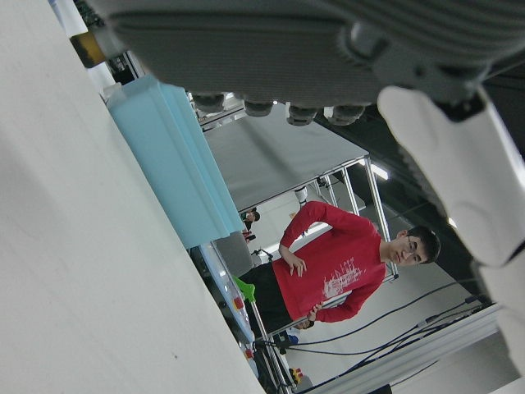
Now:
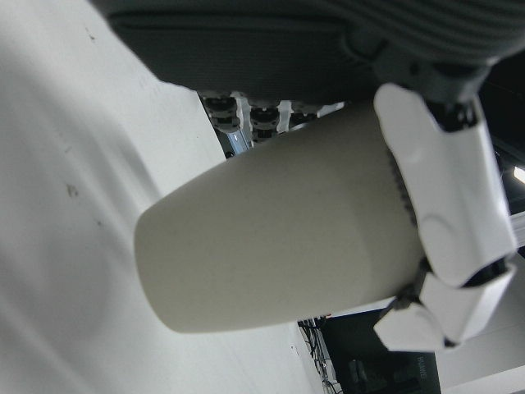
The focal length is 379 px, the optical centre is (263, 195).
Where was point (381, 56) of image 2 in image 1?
on the gripper
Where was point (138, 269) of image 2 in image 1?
out of view
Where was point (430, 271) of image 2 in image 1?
on the gripper
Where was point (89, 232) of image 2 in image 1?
out of view
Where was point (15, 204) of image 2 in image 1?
out of view
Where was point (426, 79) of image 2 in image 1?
on the gripper
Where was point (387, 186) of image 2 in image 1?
out of view
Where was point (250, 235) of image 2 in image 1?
out of view
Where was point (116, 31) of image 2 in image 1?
on the gripper
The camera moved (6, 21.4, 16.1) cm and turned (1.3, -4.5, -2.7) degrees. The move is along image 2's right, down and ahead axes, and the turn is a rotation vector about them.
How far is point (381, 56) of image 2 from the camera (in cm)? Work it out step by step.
Match in image 1: it moves with the camera, so can't triangulate
Estimated depth ≈ 7.8 cm
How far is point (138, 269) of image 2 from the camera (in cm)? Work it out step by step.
Match in image 1: out of view, so can't triangulate
Estimated depth ≈ 13.3 cm
